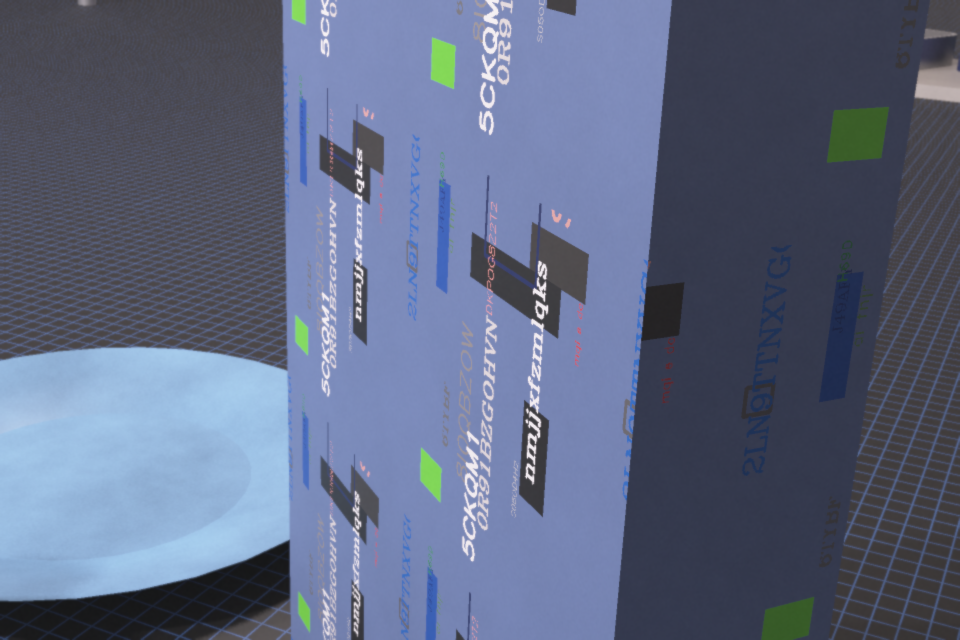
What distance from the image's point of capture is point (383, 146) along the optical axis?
317mm

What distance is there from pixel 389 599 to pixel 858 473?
0.324 m

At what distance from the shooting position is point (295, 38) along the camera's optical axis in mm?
369

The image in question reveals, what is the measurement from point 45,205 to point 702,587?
830mm

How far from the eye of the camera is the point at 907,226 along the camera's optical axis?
3.336ft

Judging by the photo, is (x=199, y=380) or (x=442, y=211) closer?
(x=442, y=211)

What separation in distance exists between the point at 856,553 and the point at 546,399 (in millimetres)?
327

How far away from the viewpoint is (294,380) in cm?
41.1

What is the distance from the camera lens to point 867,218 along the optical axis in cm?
23.2

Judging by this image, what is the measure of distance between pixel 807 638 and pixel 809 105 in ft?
0.369

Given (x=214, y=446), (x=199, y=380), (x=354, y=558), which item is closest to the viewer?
(x=354, y=558)

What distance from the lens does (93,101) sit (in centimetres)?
134.8

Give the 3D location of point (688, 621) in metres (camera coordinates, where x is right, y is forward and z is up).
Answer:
(0.040, 0.247, -0.058)

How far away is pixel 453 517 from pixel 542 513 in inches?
1.88

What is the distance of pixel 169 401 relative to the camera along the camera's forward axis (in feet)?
2.073

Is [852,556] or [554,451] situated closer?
[554,451]

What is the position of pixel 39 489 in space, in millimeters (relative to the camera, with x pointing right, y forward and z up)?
(-189, 550, -73)

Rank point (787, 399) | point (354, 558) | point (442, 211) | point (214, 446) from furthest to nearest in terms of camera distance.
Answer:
point (214, 446), point (354, 558), point (442, 211), point (787, 399)

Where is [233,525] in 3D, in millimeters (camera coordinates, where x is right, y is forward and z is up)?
(-100, 519, -83)

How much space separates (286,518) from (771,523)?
30.0 centimetres

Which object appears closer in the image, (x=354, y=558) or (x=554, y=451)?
(x=554, y=451)

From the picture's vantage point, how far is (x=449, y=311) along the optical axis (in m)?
0.292

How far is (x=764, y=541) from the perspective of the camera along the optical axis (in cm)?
24.9
